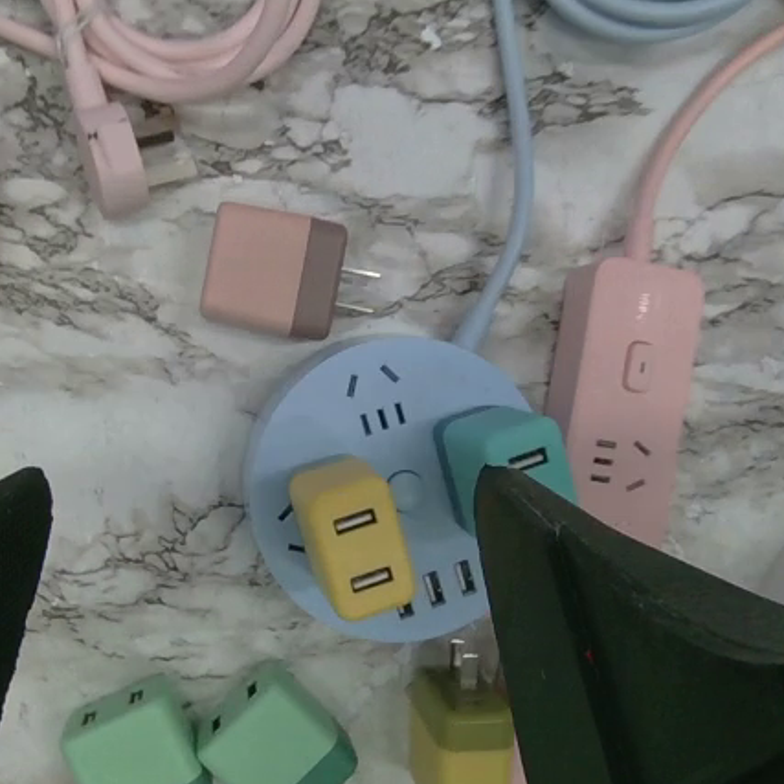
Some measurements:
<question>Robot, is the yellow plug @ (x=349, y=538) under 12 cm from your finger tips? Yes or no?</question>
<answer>yes</answer>
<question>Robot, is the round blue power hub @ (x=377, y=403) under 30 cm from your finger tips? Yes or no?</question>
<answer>yes</answer>
